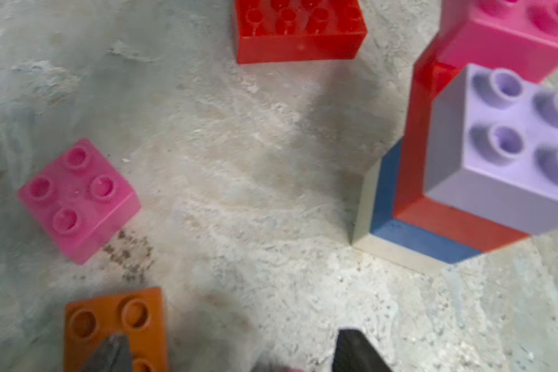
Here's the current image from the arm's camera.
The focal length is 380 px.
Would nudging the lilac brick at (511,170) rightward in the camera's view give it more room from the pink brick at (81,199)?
yes
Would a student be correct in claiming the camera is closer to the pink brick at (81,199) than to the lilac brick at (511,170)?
no
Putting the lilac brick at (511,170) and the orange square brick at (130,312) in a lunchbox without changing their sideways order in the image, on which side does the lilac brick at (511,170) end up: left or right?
right
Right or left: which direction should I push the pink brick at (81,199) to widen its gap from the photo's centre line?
left
